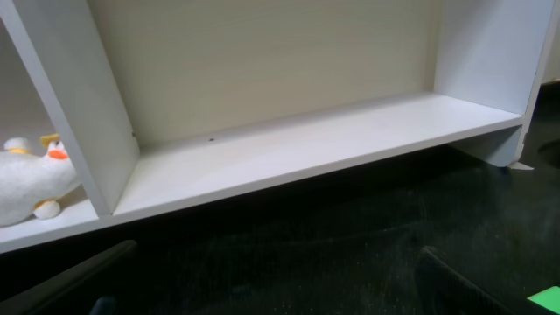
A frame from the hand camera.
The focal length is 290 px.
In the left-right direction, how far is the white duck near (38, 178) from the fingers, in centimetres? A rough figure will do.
left by 26 centimetres
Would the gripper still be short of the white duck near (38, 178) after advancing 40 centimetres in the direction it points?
no
